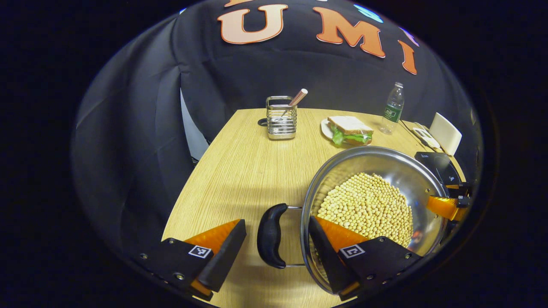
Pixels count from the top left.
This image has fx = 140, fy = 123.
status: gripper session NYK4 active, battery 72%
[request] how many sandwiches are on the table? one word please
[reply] one
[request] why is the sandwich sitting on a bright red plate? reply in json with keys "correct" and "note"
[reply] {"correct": false, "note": "the plate under the sandwich is white, not red"}
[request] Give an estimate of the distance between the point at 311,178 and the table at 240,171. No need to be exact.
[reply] 129 millimetres
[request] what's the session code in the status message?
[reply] the session code is NYK4.
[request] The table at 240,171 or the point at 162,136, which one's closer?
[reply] the table at 240,171
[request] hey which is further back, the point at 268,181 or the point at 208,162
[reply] the point at 208,162
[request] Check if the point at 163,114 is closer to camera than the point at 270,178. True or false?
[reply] false
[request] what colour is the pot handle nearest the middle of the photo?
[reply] black
